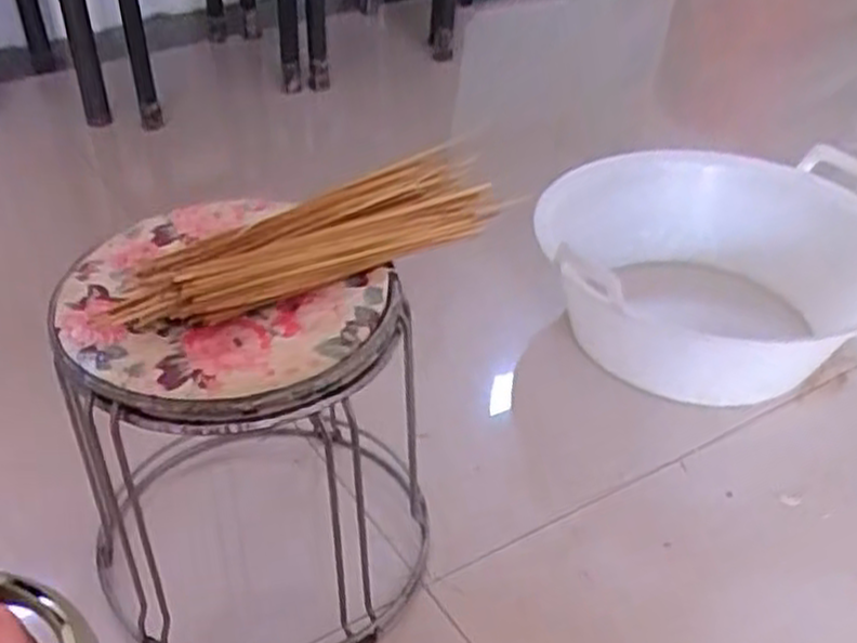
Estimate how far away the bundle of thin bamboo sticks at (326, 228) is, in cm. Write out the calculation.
Edges: (108, 319), (488, 184)
Actual size ≈ 35.8 cm
Size in pixels = sqrt((488 - 108)^2 + (319 - 184)^2) = 403 px
Focal length ≈ 860 px
Depth = focal length * actual size / size in pixels = 860 * 35.8 / 403 = 76.4 cm
